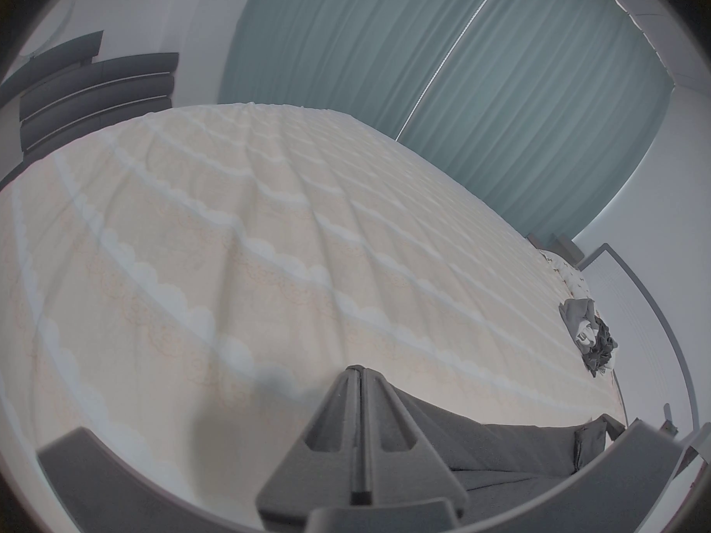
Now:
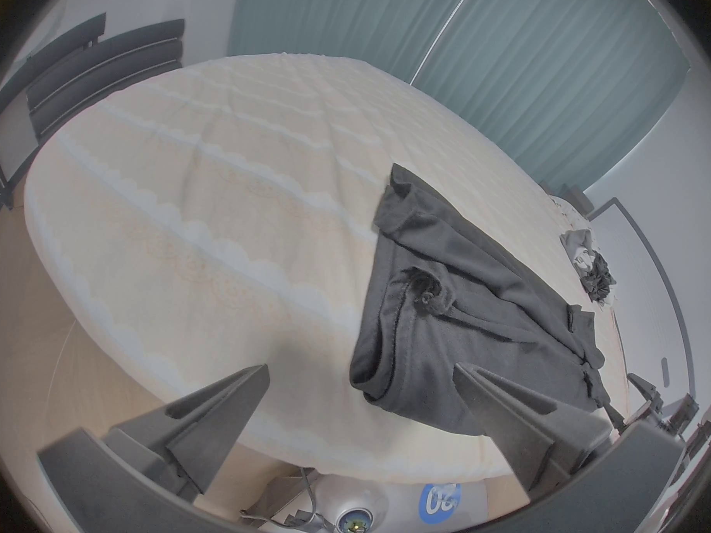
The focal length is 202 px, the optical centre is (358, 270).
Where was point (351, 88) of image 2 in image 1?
[315, 152]
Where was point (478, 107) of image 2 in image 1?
[464, 162]
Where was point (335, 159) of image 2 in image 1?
[218, 355]
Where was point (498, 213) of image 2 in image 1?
[504, 337]
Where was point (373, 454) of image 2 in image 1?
out of view
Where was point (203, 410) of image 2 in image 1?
on the gripper
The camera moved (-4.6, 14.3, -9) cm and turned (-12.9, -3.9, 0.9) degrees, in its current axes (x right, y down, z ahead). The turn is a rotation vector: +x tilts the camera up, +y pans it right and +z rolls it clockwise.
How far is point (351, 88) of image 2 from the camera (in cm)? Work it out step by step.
Same point in image 1: (315, 152)
Lens distortion: too large to triangulate
Estimated depth ≈ 37.9 cm
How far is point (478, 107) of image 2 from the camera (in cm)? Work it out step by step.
Same point in image 1: (464, 162)
Lens distortion: too large to triangulate
Estimated depth ≈ 104.8 cm
